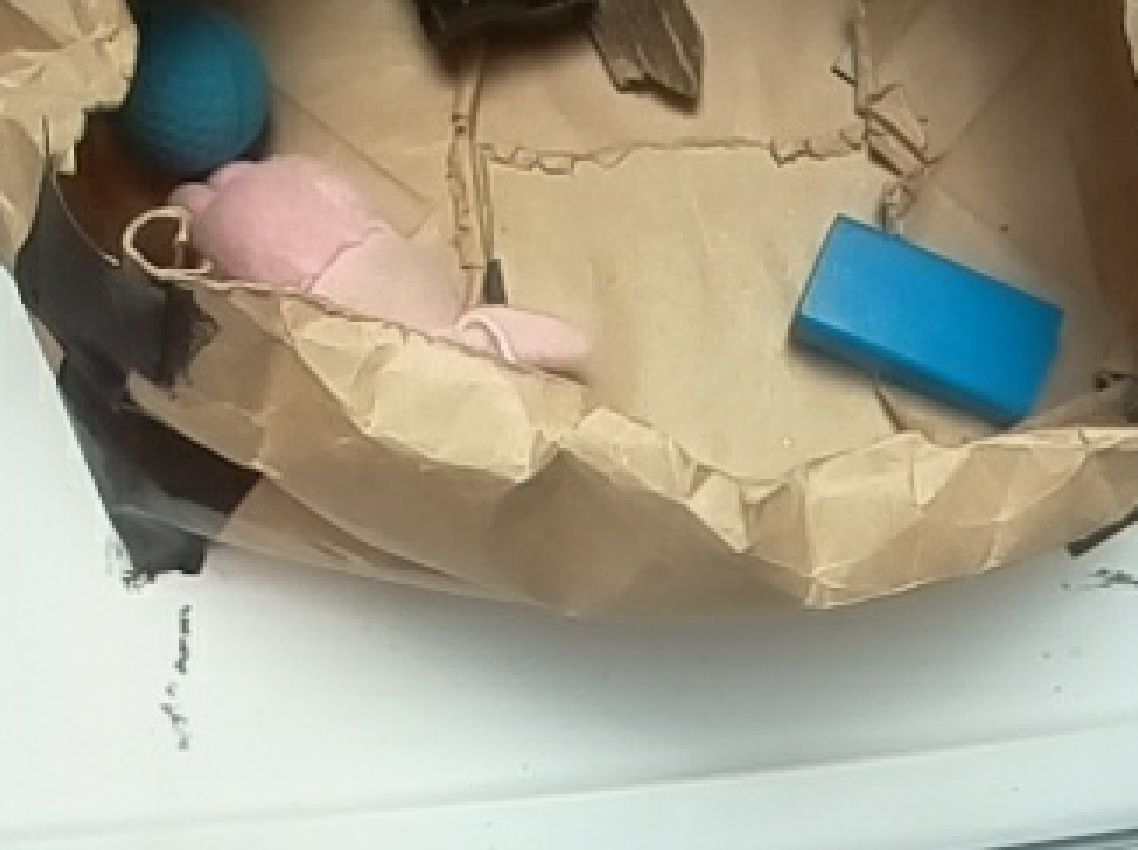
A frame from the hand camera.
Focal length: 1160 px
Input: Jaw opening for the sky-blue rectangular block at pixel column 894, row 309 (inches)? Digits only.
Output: 1.3
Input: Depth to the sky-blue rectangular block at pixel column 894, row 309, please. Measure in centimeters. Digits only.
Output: 28.0
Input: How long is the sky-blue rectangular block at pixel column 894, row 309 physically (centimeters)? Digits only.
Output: 6.1
